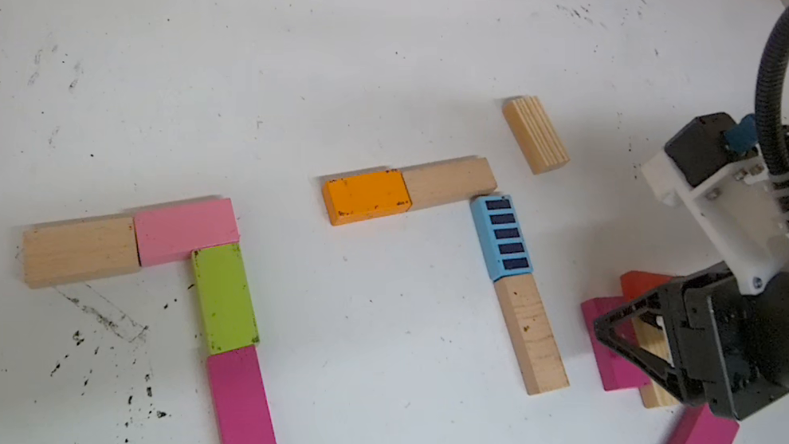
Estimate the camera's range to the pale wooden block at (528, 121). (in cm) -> 43.5 cm
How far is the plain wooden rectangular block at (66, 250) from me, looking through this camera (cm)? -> 30.4 cm
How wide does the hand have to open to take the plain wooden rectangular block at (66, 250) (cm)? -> 3.2 cm
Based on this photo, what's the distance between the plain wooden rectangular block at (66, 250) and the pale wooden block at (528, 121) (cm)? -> 35.0 cm
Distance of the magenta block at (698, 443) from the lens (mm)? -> 359 mm
